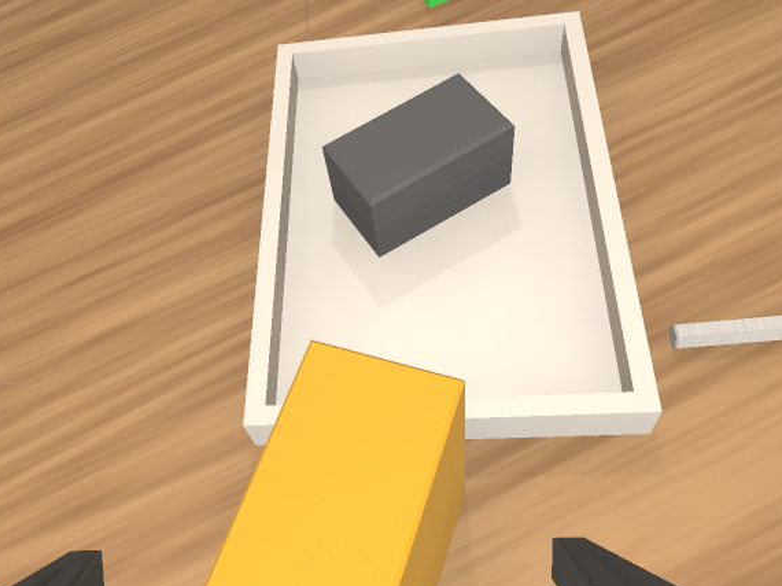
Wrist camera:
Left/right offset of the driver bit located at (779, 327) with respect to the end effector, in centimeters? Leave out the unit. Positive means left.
-13.6
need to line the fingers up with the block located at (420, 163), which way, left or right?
right
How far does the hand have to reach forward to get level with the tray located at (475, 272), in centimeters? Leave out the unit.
12.4
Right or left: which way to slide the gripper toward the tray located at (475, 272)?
right
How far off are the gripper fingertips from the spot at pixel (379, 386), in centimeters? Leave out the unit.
3.9
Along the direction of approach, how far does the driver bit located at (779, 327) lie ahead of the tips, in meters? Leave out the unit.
0.090
